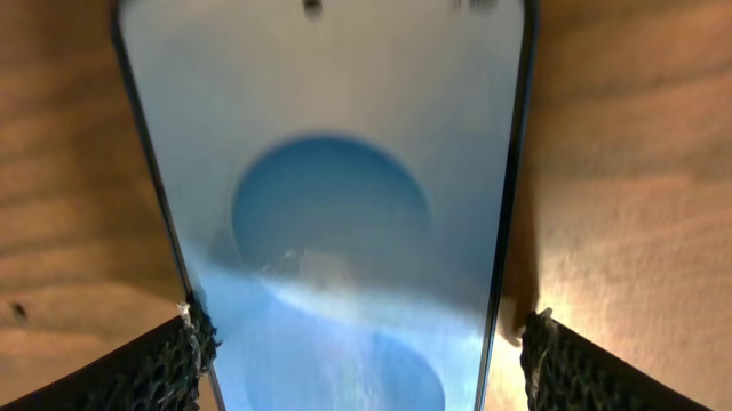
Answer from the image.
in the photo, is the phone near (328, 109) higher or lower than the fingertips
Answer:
higher
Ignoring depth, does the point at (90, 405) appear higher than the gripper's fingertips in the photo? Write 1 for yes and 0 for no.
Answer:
0
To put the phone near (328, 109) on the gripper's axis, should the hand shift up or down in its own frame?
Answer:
up
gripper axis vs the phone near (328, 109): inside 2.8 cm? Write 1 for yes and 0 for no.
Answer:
0
